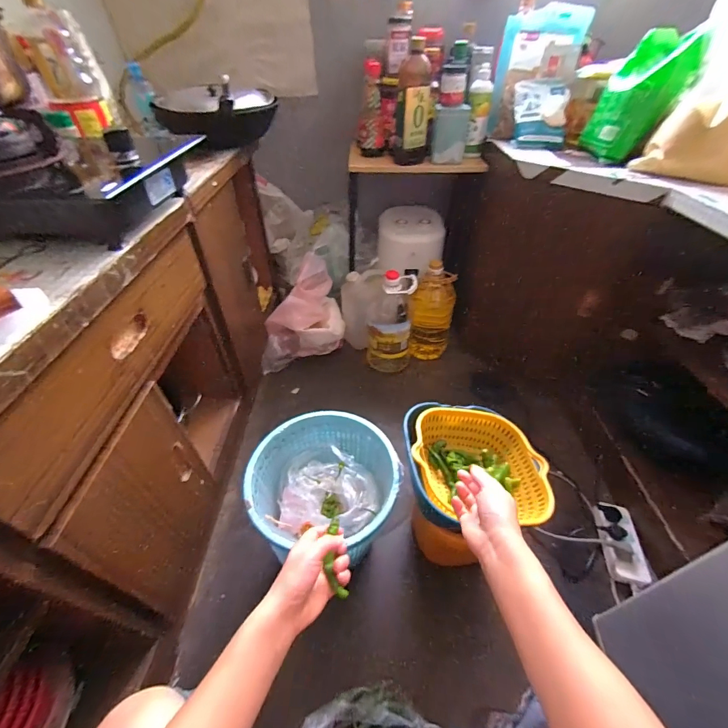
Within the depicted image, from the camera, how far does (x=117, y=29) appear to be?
43.54 inches

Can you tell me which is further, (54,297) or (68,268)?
(68,268)

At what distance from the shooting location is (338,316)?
128.2 cm

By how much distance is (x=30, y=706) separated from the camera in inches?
18.83

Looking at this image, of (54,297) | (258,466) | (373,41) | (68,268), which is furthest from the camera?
(373,41)

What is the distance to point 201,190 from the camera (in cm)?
72.3

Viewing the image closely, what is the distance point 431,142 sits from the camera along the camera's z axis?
1020 mm

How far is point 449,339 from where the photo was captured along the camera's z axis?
1.267 m

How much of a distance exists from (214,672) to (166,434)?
40.4 centimetres

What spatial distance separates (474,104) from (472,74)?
0.074 m

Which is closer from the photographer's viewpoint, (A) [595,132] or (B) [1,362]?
(B) [1,362]

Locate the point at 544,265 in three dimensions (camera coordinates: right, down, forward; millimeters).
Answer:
(507, -276, 984)

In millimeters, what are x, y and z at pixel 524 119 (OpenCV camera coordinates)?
(431, -655, 941)

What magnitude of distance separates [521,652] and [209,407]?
0.860 metres

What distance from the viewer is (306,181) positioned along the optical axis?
1.353 m

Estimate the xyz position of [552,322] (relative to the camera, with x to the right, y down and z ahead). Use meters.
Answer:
(0.553, -0.122, 1.030)

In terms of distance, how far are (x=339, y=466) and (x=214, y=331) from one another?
1.519 ft

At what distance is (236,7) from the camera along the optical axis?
1070 mm

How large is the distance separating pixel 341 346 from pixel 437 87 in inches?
33.00

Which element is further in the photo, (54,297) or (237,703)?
(54,297)

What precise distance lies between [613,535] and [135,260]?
1.100 metres

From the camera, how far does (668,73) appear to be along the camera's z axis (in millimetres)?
733

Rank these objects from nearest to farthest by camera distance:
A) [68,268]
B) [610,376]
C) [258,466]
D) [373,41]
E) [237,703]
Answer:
[237,703]
[68,268]
[258,466]
[610,376]
[373,41]
